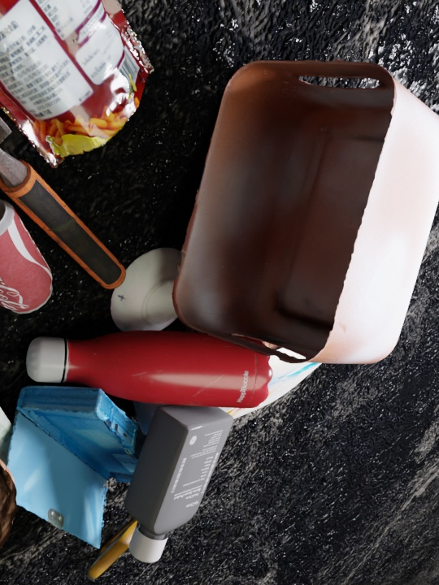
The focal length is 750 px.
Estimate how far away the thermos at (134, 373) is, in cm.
73.5
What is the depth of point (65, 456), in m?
0.716
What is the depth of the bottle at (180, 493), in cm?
77.6
